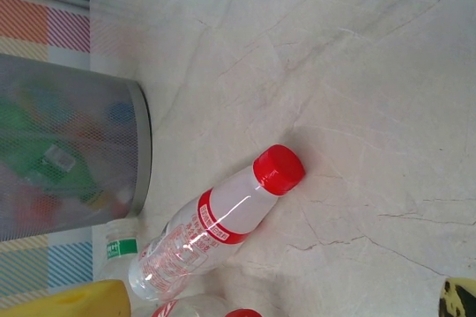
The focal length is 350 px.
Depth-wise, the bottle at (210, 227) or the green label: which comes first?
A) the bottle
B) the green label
A) the bottle
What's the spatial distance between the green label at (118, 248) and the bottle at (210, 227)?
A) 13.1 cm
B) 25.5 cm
B) 25.5 cm
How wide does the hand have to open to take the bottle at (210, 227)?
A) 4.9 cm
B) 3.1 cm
A) 4.9 cm
